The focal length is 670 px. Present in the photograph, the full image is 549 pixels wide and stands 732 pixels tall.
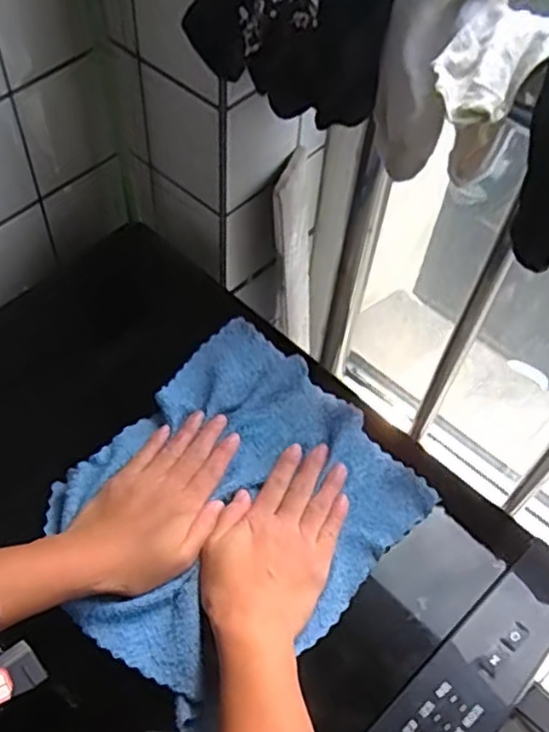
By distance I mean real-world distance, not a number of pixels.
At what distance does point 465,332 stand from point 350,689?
0.35m

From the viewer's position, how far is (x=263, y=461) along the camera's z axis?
0.55m

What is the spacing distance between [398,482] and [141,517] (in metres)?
0.21

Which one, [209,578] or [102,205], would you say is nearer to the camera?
[209,578]

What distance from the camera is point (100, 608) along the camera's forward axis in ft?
1.48

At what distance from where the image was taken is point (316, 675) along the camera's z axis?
0.45 meters

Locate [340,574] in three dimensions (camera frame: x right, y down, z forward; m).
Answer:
(0.050, 0.161, 0.496)

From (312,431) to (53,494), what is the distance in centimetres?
21.9

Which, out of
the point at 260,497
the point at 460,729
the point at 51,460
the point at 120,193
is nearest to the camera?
the point at 460,729

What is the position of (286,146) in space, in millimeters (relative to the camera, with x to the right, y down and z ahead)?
(7, -185, 689)

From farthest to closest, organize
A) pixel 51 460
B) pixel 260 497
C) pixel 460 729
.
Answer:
pixel 51 460, pixel 260 497, pixel 460 729

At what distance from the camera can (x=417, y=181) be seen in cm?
109.5

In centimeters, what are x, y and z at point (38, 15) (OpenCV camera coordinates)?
(-19.0, -26.2, 60.8)

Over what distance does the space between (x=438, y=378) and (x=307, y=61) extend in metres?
0.31

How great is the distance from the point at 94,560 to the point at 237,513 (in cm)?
11.7

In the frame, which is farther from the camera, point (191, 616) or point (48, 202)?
point (48, 202)

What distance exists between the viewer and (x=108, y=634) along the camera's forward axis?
45.1cm

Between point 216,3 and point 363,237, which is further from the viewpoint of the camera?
point 363,237

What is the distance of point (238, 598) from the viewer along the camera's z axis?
1.421ft

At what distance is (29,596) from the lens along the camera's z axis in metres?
0.40

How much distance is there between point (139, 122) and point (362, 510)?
418mm

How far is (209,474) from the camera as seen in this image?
20.70 inches

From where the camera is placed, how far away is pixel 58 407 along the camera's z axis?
25.81 inches
